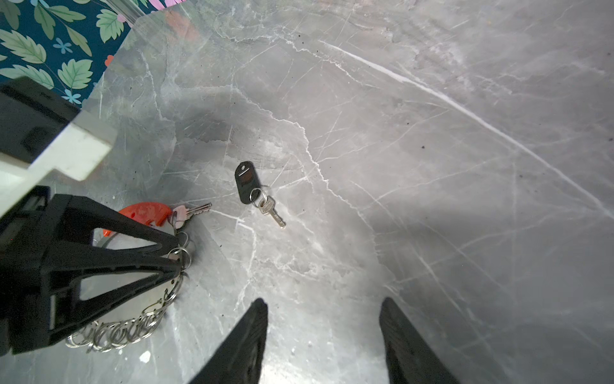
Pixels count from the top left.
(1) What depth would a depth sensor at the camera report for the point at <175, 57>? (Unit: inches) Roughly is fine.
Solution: 15
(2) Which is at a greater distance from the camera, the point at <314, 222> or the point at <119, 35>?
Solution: point at <119, 35>
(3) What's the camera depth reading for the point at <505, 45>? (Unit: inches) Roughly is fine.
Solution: 7
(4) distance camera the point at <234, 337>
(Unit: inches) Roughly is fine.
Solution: 3
